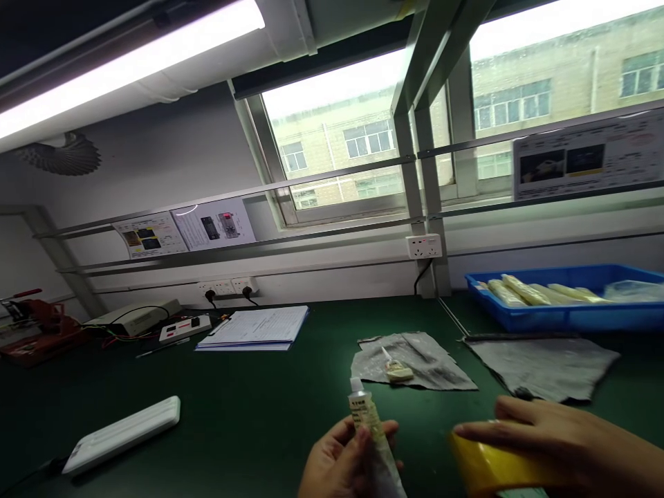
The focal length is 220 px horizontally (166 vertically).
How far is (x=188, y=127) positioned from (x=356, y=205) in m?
0.672

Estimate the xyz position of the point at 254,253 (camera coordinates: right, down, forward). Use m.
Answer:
(-0.297, 0.021, 0.817)

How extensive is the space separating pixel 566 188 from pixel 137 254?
1.443 metres

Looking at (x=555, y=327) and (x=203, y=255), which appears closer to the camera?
(x=555, y=327)

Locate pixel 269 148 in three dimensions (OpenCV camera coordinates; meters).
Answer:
(-0.227, -0.475, 0.772)

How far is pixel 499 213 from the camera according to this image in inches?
28.86

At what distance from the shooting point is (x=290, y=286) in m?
0.885

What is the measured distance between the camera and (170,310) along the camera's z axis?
36.94 inches

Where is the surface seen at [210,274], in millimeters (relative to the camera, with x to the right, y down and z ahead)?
(-530, 150, 915)

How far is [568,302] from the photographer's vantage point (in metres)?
0.497

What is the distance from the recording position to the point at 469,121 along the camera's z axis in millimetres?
665

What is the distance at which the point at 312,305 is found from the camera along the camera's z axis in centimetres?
89.6

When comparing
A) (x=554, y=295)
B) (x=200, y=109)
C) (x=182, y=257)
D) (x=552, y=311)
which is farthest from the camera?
(x=182, y=257)

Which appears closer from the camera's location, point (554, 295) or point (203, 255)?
point (554, 295)

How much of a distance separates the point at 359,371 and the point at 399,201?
0.704 m

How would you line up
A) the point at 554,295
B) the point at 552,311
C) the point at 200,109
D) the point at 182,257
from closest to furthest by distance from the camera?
the point at 552,311
the point at 554,295
the point at 200,109
the point at 182,257

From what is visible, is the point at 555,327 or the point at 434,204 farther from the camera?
the point at 434,204

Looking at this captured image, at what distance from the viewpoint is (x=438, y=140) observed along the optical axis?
2.503ft

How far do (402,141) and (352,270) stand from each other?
564 millimetres

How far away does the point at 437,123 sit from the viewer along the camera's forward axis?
29.10 inches

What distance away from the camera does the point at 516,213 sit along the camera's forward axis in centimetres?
71.5

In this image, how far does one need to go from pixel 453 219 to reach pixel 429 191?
23.8 cm

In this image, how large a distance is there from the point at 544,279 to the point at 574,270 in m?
0.100
